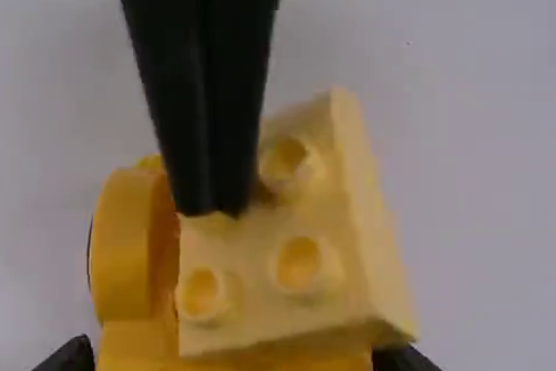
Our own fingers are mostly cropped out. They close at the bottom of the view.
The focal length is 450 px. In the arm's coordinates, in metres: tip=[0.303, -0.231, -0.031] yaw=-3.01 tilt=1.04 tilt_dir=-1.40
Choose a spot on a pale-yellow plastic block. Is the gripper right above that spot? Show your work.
Pale-yellow plastic block: pixel (266, 320)
Spot straight below the gripper: (232, 357)
Offset right in the picture ≈ 0.008 m
Offset up in the picture ≈ -0.003 m
Picture right, in the arm's axes = (cos(yaw), sin(yaw)) = (cos(-3.01), sin(-3.01)) = (-0.991, -0.131)
Picture up, in the arm's axes = (-sin(yaw), cos(yaw)) = (0.131, -0.991)
Move = offset right × picture right + offset up × picture up = 0.008 × (-0.991, -0.131) + (-0.003) × (0.131, -0.991) = (-0.008, 0.002) m
New position = tip + move = (0.303, -0.231) + (-0.008, 0.002) = (0.295, -0.229) m
Length of the move = √((-0.008)² + 0.002²) = 0.008 m
Lined up (within 0.02 m)? 0.008 < 0.02, so yes
